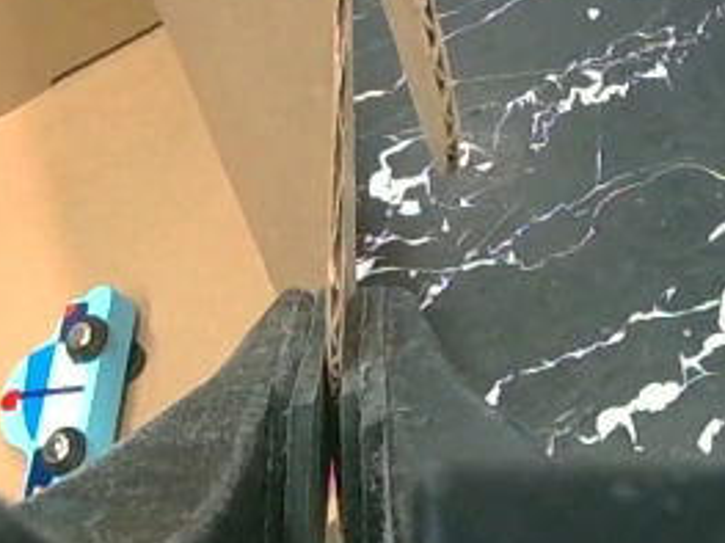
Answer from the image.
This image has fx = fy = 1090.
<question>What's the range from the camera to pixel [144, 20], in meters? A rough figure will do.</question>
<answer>0.46</answer>
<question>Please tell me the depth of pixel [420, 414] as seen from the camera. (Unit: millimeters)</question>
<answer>94</answer>
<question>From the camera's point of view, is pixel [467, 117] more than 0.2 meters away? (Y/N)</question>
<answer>Y.</answer>
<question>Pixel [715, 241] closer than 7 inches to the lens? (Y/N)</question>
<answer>N.</answer>
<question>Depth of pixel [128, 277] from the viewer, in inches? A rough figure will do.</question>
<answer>16</answer>
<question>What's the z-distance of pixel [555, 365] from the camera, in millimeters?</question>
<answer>352</answer>
